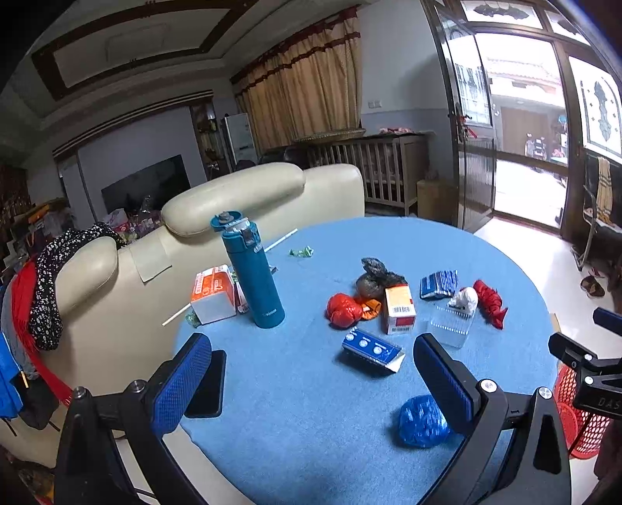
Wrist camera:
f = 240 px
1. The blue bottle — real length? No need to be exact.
Approximately 9 inches.
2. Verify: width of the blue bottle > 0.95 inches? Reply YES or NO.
YES.
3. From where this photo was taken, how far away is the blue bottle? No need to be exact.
Approximately 14 inches.
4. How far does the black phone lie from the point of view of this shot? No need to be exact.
Approximately 12 inches.
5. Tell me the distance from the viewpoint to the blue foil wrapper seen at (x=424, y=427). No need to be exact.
Approximately 8 inches.
